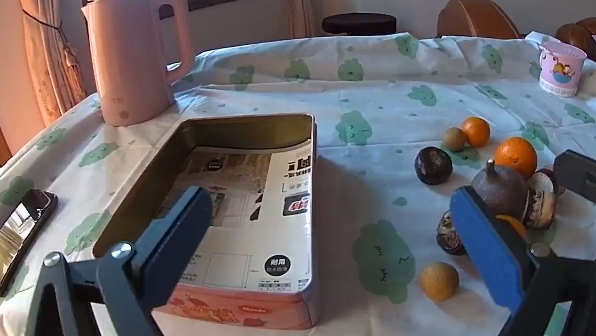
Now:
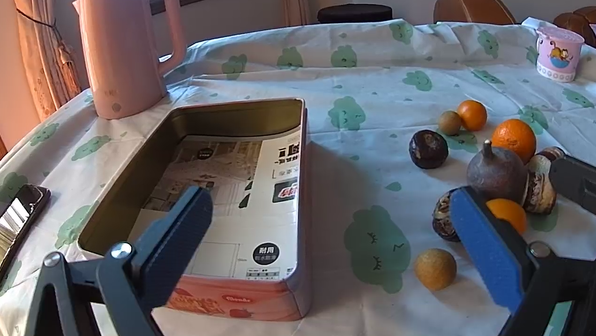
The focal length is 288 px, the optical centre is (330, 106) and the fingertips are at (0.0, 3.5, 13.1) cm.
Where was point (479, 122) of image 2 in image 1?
[482, 139]
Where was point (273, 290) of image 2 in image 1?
[288, 301]
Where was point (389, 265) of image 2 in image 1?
[395, 277]
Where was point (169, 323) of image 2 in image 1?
[181, 331]
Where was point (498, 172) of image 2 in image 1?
[500, 190]
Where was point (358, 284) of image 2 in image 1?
[366, 295]
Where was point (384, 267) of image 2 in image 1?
[390, 279]
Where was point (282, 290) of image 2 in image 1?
[296, 301]
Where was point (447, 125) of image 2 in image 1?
[451, 141]
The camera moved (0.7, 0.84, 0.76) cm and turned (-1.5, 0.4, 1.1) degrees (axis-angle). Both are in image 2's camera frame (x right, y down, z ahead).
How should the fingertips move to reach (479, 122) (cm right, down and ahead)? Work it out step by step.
Same point in image 1: (482, 139)
Lens distortion: too large to triangulate
Depth by eye ~ 28.3 cm
Right of the camera ~ 16.2 cm
Down from the camera ~ 1.7 cm
Offset = (right, down, depth) - fingertips = (16.2, 1.7, 28.3) - (0.0, 3.5, 13.1) = (16.2, -1.8, 15.2) cm
Would the fingertips close on that exact spot? no
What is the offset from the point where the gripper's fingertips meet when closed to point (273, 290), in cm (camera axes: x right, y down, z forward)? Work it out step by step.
Same point in image 1: (288, 301)
Lens distortion: too large to triangulate
Depth by eye ~ 11.4 cm
Right of the camera ~ -2.7 cm
Down from the camera ~ 8.6 cm
Offset = (right, down, depth) - fingertips = (-2.7, 8.6, 11.4) - (0.0, 3.5, 13.1) = (-2.7, 5.1, -1.7) cm
Would the fingertips close on that exact spot? no
